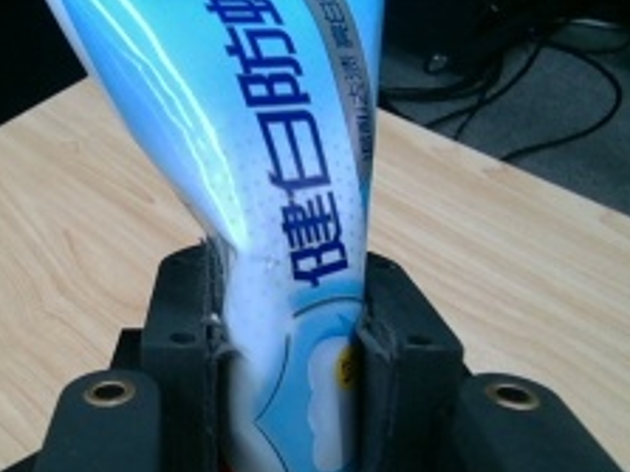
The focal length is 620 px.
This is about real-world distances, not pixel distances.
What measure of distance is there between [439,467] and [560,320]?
0.285 m

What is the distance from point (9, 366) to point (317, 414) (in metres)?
0.294

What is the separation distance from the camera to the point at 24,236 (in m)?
0.389

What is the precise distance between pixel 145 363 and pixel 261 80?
0.041 metres

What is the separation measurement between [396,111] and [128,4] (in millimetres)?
1509

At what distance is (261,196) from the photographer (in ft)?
0.273

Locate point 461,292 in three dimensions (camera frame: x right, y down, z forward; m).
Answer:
(0.080, 0.032, 0.355)

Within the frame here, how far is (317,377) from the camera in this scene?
8.4 centimetres

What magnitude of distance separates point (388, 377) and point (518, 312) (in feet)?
0.936

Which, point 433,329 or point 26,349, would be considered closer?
point 433,329

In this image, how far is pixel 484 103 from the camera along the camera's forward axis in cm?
157.1

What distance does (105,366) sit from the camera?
31.8 cm

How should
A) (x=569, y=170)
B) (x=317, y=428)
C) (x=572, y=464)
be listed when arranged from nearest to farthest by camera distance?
(x=572, y=464)
(x=317, y=428)
(x=569, y=170)

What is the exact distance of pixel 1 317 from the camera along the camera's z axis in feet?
1.120

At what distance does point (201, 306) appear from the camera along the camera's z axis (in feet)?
0.281

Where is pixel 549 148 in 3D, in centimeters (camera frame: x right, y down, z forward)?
(50.7, -18.9, 145.1)

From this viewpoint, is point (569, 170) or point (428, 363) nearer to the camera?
point (428, 363)

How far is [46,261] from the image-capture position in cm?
37.2

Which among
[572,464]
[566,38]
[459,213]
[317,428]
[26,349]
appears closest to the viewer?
[572,464]

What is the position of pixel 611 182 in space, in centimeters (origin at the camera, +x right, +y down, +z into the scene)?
(60.3, -10.7, 137.4)

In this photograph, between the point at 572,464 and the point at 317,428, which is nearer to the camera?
the point at 572,464

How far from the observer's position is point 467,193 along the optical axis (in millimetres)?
410

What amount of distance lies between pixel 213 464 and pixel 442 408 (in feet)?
0.101
